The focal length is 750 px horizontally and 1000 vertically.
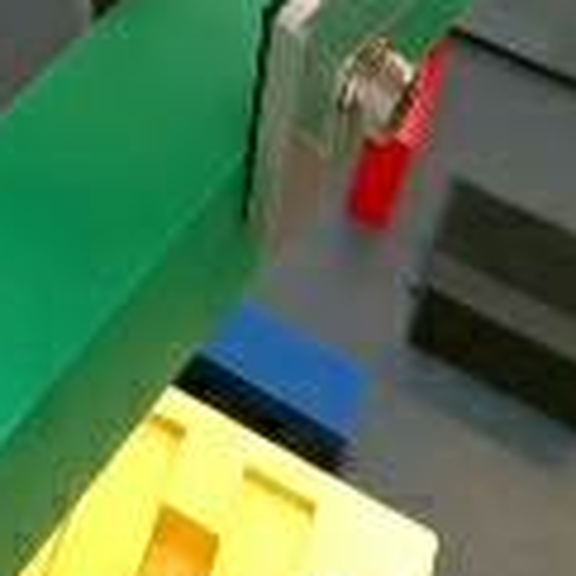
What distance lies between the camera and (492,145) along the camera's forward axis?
59.2cm

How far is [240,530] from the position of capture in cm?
38.4

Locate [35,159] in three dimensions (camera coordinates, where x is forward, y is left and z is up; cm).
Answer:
(13.3, 4.7, 1.8)

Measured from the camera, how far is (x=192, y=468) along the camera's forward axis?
38.4cm

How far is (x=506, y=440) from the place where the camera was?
0.485 metres

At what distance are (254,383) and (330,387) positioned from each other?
0.143 ft

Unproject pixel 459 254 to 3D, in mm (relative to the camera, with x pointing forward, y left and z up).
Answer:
(530, -112, 17)

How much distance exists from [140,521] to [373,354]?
0.607 feet

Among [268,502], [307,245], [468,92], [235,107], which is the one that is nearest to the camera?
[235,107]

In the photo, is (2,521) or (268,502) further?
(268,502)

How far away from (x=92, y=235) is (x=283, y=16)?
0.141ft

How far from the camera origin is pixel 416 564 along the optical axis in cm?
38.2

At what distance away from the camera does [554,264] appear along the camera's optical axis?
0.521 metres

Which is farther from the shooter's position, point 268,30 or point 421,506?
point 421,506

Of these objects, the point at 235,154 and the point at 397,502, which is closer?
the point at 235,154

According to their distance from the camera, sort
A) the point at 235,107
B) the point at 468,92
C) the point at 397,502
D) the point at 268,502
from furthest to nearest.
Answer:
the point at 468,92, the point at 397,502, the point at 268,502, the point at 235,107

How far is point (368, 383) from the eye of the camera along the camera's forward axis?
1.594 ft

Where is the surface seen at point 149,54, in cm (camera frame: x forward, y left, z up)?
(14.8, 2.8, 3.5)

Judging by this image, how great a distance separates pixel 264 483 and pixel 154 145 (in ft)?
0.896

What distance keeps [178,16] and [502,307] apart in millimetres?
402

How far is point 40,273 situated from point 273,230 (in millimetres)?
46

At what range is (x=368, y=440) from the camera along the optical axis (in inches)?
18.45

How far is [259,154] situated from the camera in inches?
5.43
